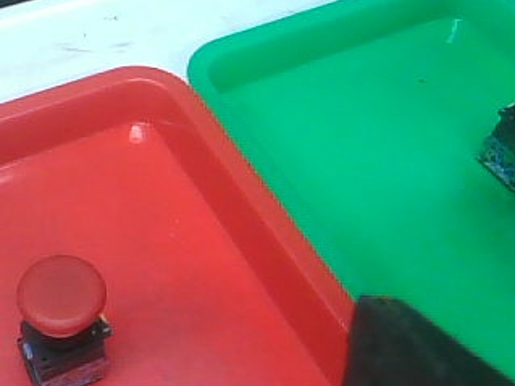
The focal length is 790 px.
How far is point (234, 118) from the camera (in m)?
0.48
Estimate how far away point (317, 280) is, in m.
0.40
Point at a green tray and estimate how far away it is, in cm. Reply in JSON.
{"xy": [360, 100], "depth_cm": 53.4}
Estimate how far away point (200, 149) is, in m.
0.47
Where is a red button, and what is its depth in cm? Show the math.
Location: (63, 291)
Opposite edges: (31, 325), (90, 265)
Apparent span = √((90 - 31)² + (325 - 265)²) = 84 px
True span ≈ 3.6 cm
Distance = focal length · true span / apparent span = 790 · 3.6 / 84 = 33.9 cm
